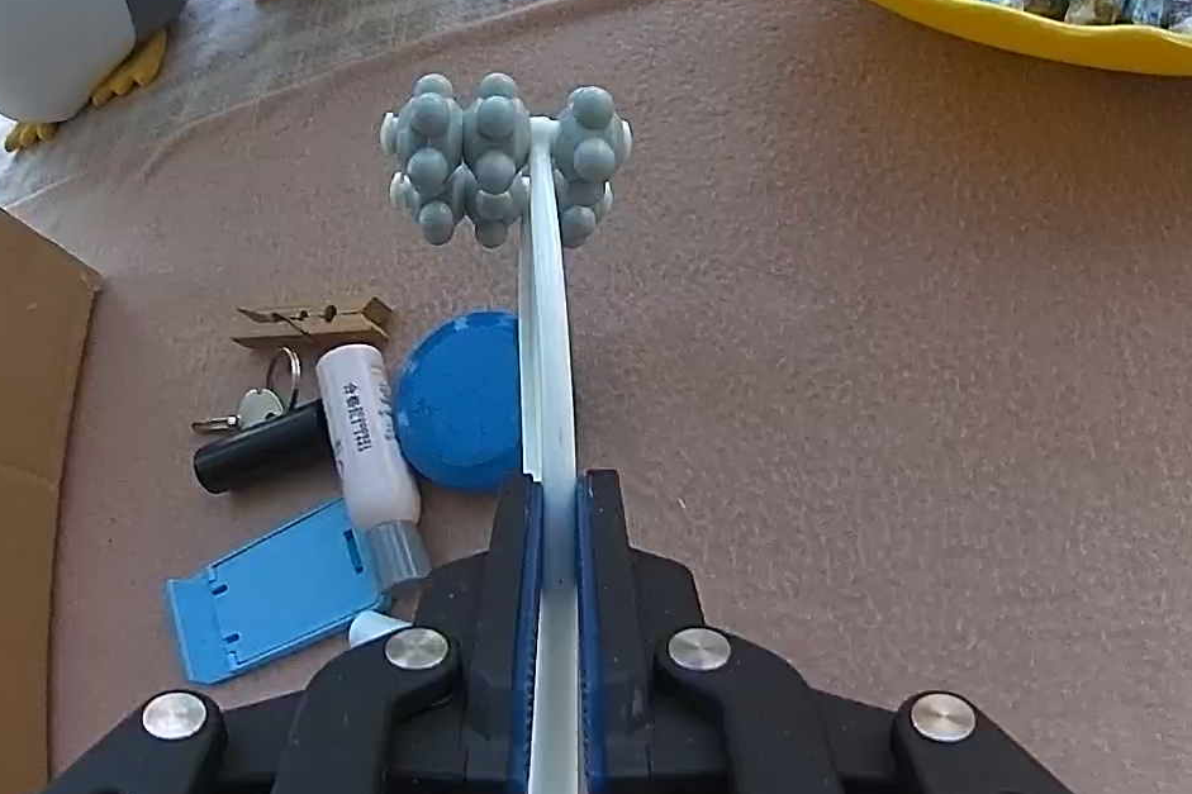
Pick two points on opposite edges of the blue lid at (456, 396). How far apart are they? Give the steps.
Real span: about 4.7 cm
Opposite edges: (454, 319), (459, 488)
Span in the image = sqrt((459 - 454)^2 + (488 - 319)^2) = 169 px
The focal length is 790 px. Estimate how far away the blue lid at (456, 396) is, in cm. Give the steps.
Depth = focal length * real span / span in the image = 790 * 4.7 / 169 = 22.0 cm
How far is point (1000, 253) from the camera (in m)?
0.182
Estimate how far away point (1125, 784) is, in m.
0.115
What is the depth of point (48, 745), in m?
0.214
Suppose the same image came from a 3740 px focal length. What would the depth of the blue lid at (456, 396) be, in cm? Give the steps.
Depth = focal length * real span / span in the image = 3740 * 4.7 / 169 = 104.0 cm
